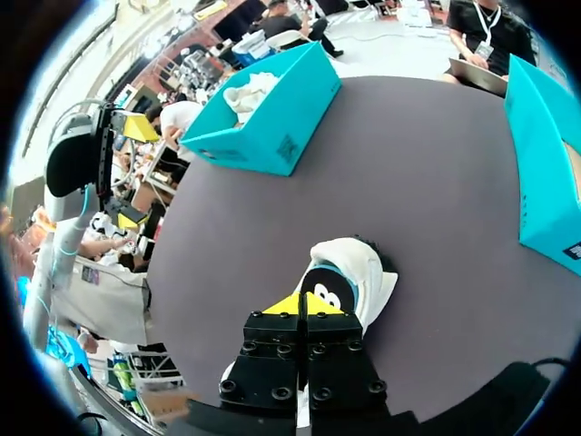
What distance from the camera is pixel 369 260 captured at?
15.6 cm

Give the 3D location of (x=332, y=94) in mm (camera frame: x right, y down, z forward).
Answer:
(67, -301, 371)

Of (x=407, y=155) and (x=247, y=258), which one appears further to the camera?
(x=247, y=258)

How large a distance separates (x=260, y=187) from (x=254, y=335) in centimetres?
35.0

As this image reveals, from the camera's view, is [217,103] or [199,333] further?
[217,103]

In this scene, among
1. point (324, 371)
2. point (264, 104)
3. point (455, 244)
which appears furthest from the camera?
point (264, 104)

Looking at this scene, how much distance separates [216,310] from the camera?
1.135ft

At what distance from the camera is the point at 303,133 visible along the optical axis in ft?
1.127

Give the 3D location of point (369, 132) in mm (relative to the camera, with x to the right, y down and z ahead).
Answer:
(119, -165, 303)

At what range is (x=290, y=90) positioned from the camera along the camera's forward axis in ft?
0.912

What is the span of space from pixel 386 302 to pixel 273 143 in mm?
292

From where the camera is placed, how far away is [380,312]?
210 mm

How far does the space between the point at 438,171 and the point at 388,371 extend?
0.287 m

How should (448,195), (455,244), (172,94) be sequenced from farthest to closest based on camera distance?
1. (172,94)
2. (448,195)
3. (455,244)

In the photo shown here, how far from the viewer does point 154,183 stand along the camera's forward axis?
1.760m

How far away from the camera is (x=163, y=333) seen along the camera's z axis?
0.440m

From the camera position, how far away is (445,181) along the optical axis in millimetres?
214

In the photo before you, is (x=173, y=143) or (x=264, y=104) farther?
(x=173, y=143)

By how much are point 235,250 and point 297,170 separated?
201 millimetres

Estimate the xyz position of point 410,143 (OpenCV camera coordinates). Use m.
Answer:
(0.174, -0.130, 0.257)

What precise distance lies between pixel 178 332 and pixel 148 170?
2.161m

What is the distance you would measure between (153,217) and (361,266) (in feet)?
8.275

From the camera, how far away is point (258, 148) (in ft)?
0.935
